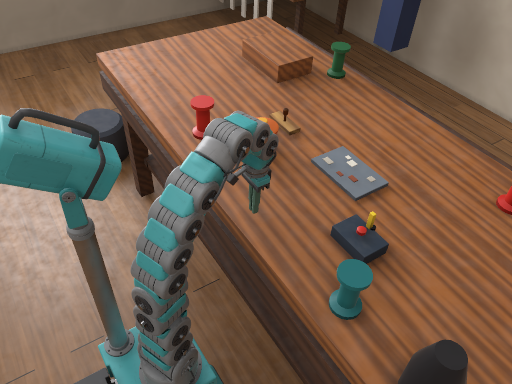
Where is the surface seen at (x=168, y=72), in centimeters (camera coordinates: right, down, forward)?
(-37.1, -50.7, 189.2)

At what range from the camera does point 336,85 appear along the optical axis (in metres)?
1.867

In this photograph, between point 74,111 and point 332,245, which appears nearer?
point 332,245

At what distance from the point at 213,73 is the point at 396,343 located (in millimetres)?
1324

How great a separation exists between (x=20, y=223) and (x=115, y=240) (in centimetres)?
52.4

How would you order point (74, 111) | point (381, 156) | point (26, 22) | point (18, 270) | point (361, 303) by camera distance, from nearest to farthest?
point (361, 303), point (381, 156), point (18, 270), point (74, 111), point (26, 22)

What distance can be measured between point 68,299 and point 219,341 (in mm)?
715

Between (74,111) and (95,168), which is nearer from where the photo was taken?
(95,168)

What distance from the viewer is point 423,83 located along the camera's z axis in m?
3.581

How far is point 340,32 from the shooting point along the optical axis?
372.0cm

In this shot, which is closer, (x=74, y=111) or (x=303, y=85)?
(x=303, y=85)

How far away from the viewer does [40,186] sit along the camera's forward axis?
84.2 cm

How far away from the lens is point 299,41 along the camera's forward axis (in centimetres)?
216.4

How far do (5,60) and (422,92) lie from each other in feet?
10.916

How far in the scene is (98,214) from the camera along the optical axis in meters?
2.395

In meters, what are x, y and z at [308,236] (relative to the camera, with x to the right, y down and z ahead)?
(0.147, 0.124, 1.246)

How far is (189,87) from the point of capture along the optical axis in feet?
5.934

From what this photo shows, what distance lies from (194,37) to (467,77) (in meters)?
2.263

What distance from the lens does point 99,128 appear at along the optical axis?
8.398 feet

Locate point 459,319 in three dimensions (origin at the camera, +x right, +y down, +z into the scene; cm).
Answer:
(48.8, 30.6, 107.1)

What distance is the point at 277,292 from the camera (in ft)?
3.864

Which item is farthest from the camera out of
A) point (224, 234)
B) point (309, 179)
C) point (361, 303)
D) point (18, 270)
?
point (18, 270)

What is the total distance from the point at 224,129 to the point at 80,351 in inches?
53.05
